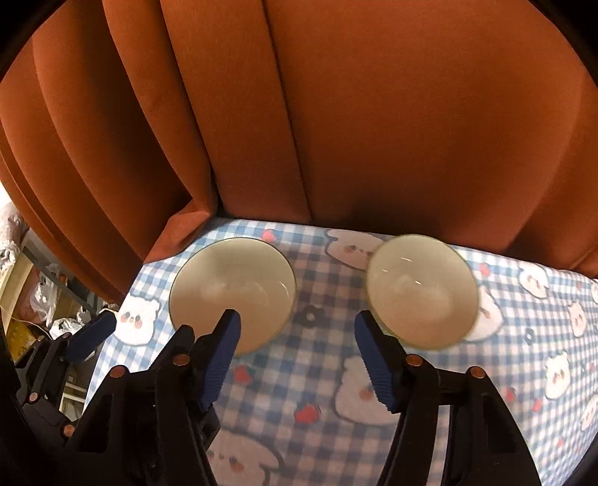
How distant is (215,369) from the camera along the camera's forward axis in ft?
0.244

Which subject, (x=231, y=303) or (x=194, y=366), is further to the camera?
(x=231, y=303)

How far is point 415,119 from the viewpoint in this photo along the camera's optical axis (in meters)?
0.172

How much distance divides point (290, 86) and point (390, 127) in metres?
0.104

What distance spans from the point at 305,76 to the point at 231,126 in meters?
0.089

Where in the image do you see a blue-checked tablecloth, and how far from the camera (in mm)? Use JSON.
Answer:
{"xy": [307, 381], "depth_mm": 213}

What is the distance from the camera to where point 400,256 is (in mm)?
227

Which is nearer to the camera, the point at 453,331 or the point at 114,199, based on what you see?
the point at 453,331

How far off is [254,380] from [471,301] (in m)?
0.239

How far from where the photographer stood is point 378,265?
0.215 m

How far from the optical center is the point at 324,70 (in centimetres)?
15.2

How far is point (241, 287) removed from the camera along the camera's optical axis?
24.7cm

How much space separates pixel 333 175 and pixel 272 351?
0.211m

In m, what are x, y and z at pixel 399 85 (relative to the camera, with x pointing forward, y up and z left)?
(0.147, 0.152, -0.091)

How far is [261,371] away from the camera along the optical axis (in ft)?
0.726

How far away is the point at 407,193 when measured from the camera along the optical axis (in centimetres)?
25.2

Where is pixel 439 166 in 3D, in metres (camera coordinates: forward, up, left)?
(0.206, 0.100, -0.158)

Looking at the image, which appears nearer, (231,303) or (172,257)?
(231,303)
